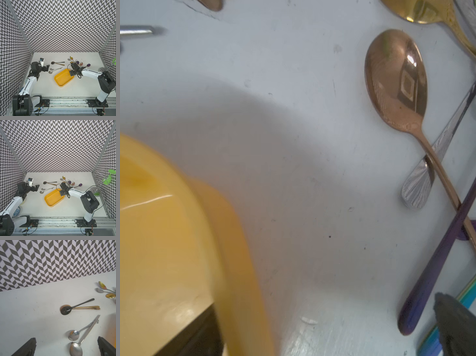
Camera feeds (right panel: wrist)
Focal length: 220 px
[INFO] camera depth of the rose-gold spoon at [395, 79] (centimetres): 14.1
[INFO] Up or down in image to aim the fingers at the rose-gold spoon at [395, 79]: up
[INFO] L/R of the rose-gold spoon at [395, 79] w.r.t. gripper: right
